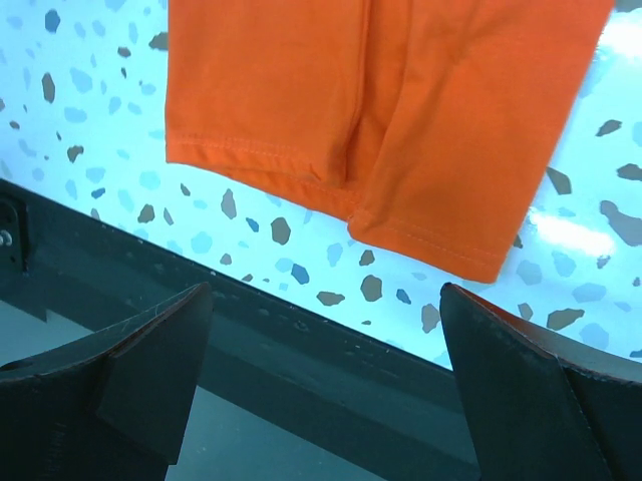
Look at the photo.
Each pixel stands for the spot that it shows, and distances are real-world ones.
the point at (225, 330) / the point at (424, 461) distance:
6.9 in
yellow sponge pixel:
no yellow sponge in this image
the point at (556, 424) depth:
2.9 in
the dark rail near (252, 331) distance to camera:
11.7 in
